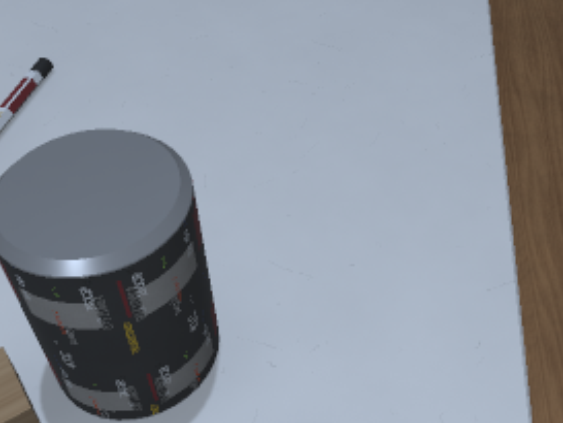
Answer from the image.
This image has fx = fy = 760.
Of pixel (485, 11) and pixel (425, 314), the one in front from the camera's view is pixel (425, 314).
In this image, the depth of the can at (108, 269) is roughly 268 mm.
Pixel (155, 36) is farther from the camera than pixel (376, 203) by 114 mm.
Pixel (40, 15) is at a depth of 561 mm.
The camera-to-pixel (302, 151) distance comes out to 457 mm.
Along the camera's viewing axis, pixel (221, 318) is 380 mm out.
